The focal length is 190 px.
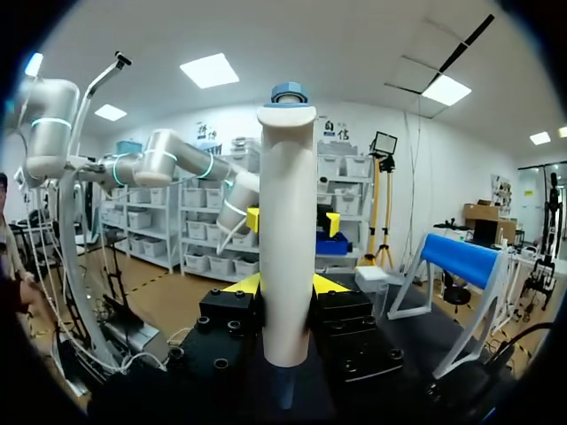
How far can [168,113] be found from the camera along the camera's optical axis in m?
2.71

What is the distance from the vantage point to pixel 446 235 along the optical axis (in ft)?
5.38

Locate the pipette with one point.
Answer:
(285, 240)

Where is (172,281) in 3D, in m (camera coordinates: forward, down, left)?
(1.963, 0.973, 1.490)

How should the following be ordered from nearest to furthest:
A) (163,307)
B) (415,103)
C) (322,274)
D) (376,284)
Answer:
(376,284), (322,274), (163,307), (415,103)

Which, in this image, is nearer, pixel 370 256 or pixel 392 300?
pixel 392 300

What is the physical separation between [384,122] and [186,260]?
3.43 metres

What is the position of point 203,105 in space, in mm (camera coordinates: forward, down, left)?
(2617, -1710, 1417)

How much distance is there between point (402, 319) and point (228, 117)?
3.10 metres

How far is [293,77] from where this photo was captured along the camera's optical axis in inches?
76.97

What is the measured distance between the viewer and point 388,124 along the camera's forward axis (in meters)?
2.33

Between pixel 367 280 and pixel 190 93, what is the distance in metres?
3.07

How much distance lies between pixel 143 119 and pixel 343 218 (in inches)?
163.32

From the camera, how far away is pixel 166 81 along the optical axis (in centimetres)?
172.5

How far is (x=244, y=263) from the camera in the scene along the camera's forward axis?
2.06 meters

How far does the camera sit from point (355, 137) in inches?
94.70

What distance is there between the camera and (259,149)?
2.24 meters

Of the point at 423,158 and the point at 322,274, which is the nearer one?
the point at 322,274
